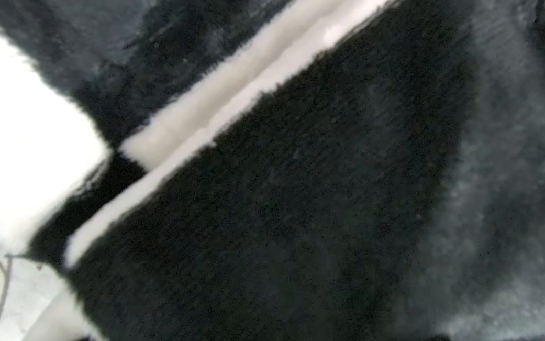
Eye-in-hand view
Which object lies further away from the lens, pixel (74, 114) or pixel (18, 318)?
pixel (18, 318)

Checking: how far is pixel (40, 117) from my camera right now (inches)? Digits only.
3.5

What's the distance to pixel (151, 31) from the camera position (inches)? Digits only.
3.7

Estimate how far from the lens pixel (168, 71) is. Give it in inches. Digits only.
3.9

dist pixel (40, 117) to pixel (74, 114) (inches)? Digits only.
0.3

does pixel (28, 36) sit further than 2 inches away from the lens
Yep

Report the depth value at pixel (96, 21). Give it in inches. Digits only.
3.6

